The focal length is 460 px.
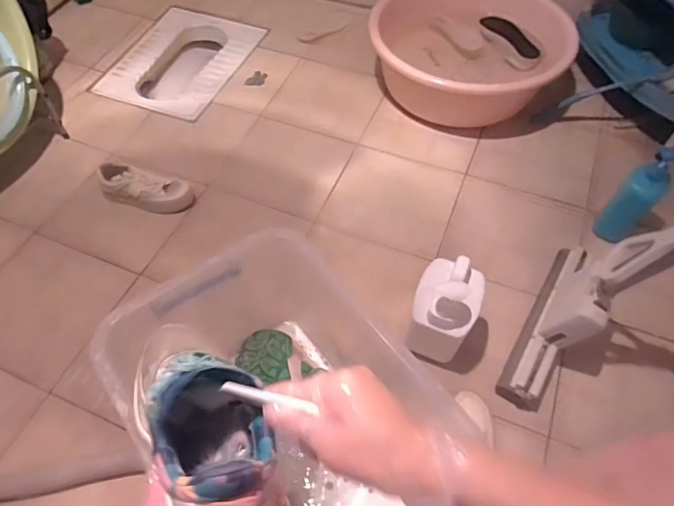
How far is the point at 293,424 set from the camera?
0.959 ft

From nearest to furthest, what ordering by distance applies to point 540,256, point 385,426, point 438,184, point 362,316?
point 385,426
point 362,316
point 540,256
point 438,184

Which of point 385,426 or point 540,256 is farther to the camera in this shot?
point 540,256

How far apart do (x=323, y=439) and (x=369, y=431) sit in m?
0.029

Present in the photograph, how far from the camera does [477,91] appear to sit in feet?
4.227

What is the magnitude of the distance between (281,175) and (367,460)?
3.287 ft

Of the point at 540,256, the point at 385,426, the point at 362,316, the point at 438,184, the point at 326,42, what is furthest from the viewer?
the point at 326,42

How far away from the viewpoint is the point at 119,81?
1450 mm

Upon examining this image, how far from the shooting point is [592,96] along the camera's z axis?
4.445 ft

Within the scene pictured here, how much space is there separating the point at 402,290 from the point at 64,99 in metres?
1.151

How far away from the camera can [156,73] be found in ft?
4.982

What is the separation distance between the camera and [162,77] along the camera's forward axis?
5.065 feet

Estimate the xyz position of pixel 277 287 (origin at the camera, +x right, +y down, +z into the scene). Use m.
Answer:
(-0.116, 0.067, 0.889)

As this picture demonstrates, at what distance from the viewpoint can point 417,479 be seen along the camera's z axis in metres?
0.259

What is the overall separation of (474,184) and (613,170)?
0.341 metres

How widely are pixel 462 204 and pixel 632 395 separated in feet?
1.802

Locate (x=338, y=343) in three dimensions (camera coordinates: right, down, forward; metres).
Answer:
(0.003, 0.181, 0.909)

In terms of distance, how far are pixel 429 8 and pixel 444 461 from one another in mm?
1459

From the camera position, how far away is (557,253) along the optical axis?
108.1cm

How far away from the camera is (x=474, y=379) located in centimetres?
89.8

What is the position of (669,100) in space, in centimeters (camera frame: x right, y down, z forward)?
(81.2, -36.9, 121.7)

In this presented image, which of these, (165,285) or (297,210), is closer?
(165,285)

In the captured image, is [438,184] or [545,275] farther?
[438,184]
